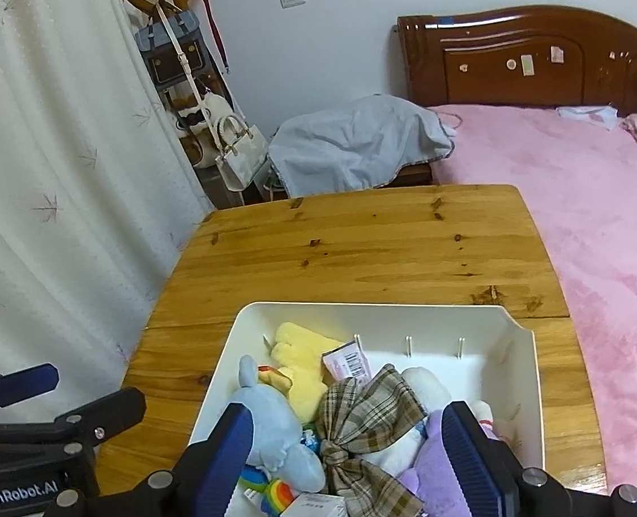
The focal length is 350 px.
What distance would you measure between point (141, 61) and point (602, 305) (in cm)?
111.7

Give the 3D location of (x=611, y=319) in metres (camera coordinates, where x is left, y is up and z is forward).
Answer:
(-0.492, -0.081, 0.431)

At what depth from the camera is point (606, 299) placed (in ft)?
1.513

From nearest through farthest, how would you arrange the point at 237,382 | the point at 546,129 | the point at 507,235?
the point at 237,382 < the point at 507,235 < the point at 546,129

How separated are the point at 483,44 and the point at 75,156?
123.1cm

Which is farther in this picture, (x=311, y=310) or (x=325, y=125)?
(x=325, y=125)

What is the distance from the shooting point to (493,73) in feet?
3.356

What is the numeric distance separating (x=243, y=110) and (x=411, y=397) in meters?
1.271

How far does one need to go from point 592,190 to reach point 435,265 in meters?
0.609

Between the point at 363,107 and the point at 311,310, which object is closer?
the point at 311,310

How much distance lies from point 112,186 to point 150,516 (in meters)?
0.662

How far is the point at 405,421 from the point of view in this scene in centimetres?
24.7

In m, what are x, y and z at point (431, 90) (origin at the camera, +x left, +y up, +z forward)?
(-0.384, 0.617, 1.106)

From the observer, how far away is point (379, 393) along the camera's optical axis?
0.272 meters

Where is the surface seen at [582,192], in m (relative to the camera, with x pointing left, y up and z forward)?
(-0.649, 0.197, 0.683)

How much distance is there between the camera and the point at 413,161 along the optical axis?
0.999 meters

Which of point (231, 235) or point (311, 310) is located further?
point (231, 235)

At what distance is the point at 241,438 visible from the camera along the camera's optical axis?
10.7cm

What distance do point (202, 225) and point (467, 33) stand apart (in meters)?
1.065

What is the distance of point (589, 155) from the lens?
0.806m

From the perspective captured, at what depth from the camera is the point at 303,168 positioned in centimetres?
97.0

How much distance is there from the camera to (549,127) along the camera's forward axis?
941 millimetres

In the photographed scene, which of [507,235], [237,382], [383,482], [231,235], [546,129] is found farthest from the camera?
[546,129]
